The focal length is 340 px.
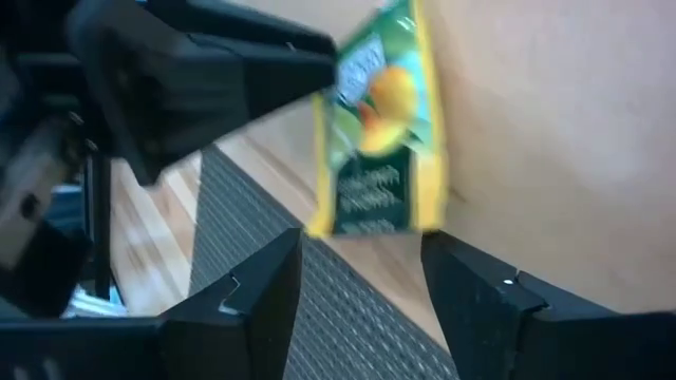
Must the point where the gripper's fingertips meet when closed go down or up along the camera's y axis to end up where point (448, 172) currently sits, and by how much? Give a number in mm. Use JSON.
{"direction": "up", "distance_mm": 24}

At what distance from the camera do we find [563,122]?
0.087 meters

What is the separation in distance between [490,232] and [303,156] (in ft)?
0.297

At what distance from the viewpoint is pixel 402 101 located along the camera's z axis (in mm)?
118

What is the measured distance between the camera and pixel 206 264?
10.33 inches

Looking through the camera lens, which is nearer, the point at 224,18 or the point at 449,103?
the point at 449,103

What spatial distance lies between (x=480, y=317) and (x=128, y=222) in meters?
0.455

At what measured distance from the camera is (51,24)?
110mm

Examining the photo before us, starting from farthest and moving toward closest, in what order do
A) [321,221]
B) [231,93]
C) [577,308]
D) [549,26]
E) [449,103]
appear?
[321,221], [231,93], [449,103], [549,26], [577,308]

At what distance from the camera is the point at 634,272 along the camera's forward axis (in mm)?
80

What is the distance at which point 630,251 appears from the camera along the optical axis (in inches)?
3.16

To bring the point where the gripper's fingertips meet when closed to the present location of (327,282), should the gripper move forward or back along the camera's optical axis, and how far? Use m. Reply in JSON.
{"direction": "forward", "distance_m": 0.051}

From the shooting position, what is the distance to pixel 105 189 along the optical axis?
18.13 inches

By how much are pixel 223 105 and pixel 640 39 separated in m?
0.125

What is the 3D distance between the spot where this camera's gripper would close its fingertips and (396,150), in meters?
0.036

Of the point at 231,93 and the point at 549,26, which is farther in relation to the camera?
the point at 231,93

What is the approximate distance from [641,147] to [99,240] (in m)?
0.599

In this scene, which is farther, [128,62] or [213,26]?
[213,26]

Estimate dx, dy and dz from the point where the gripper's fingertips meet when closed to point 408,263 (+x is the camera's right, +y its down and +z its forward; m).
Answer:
(0.016, 0.009, 0.018)

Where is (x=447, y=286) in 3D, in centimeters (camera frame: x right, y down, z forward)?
(2.9, 2.5, 8.9)

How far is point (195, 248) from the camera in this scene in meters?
0.275

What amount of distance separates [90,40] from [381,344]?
0.149 m

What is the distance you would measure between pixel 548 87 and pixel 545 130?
0.44 inches

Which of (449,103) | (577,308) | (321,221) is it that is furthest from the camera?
(321,221)

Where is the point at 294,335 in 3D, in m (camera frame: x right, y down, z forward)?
(-0.023, 0.080, 0.187)

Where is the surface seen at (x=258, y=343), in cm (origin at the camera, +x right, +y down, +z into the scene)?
(-1.4, 2.8, 6.3)

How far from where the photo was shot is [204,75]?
121 mm
